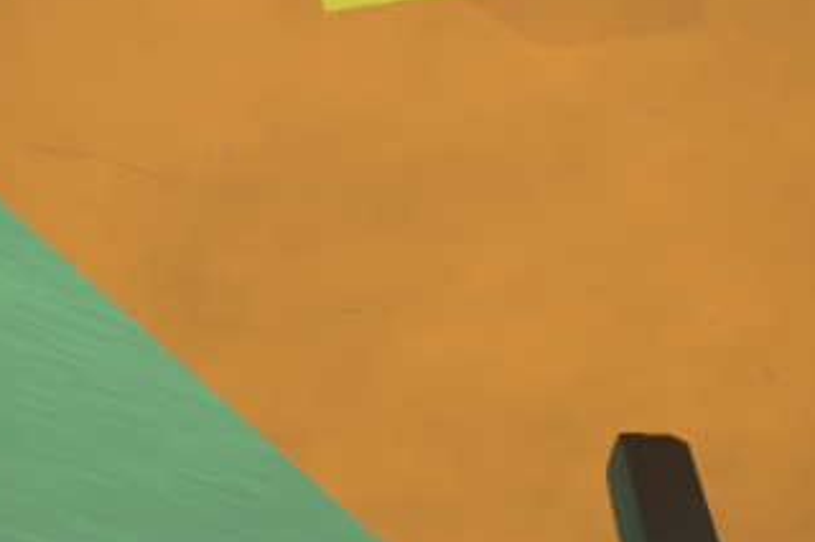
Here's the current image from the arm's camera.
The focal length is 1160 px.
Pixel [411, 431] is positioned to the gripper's right.
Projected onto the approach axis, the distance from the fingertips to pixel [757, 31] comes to 0.104 metres.
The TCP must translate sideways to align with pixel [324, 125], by 0.006 metres to the right.
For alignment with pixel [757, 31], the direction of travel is right.
